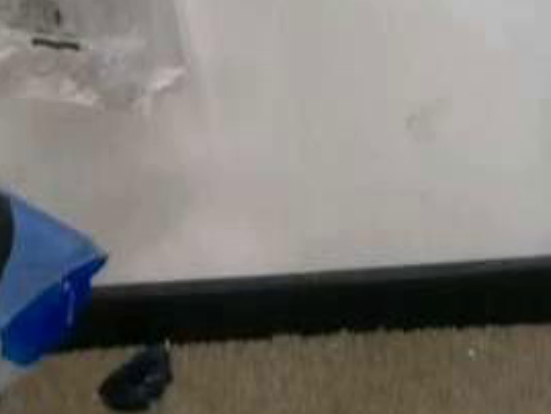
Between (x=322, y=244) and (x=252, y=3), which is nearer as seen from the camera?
(x=252, y=3)

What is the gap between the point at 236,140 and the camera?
0.49 m

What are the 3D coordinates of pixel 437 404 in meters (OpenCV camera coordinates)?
(0.125, 0.116, 0.531)

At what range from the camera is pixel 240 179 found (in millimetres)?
507

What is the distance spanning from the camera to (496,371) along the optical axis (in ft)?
1.80

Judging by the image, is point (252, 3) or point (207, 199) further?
point (207, 199)

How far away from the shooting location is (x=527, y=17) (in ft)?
1.50

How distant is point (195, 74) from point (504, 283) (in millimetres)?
286

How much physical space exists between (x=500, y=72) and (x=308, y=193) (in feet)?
0.50

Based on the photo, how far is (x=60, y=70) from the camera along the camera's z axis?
17.34 inches

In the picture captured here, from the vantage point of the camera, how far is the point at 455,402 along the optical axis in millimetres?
531

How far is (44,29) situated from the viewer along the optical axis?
1.417 ft

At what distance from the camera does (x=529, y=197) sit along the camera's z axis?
528 millimetres

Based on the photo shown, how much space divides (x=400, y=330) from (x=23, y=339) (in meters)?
0.38

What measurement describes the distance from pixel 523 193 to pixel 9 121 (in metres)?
0.39

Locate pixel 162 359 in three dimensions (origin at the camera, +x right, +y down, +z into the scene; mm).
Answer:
(-97, 97, 561)

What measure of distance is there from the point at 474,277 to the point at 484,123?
108 millimetres

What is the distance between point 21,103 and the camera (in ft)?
1.54

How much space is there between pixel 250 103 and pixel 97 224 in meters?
0.15

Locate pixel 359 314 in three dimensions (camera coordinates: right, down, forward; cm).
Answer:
(6.9, 6.8, 56.7)
